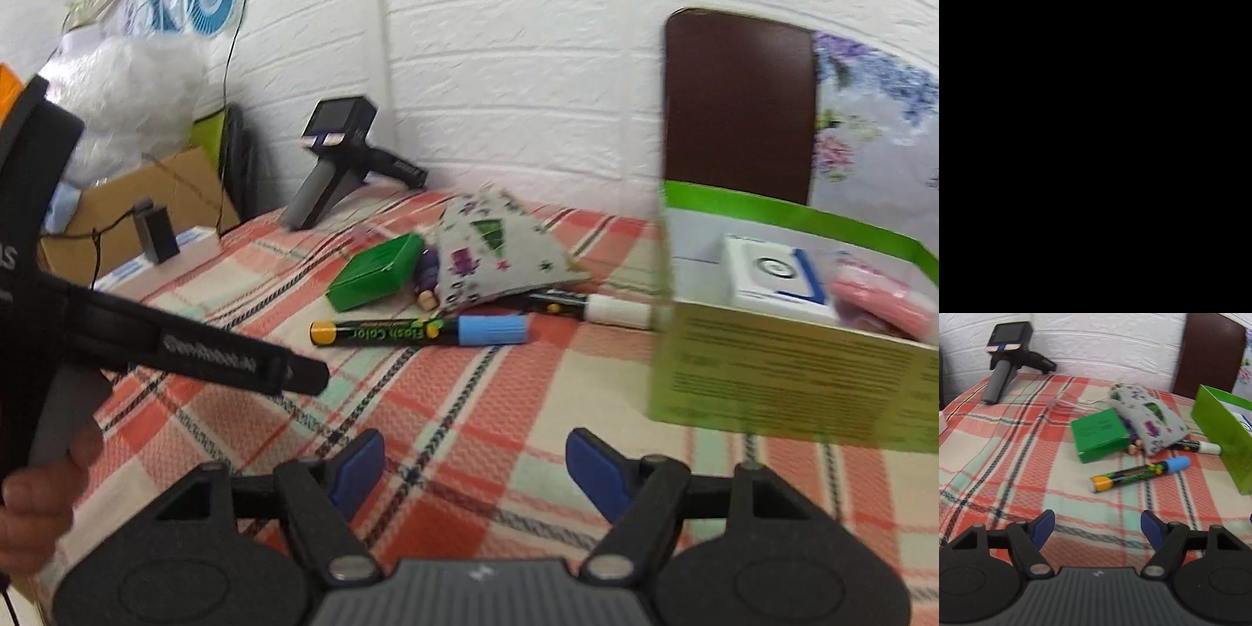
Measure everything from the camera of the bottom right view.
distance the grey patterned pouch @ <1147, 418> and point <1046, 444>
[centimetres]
Around 13.1 centimetres, point to point.
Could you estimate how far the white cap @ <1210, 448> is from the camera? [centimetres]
Maybe 25.1 centimetres.
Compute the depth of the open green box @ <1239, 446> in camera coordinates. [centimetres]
Maybe 21.0 centimetres.
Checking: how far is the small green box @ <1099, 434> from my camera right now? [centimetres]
Approximately 21.2 centimetres.
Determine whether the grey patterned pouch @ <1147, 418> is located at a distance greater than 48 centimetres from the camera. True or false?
false
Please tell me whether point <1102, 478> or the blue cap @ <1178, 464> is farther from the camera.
The blue cap @ <1178, 464>, it's more distant.
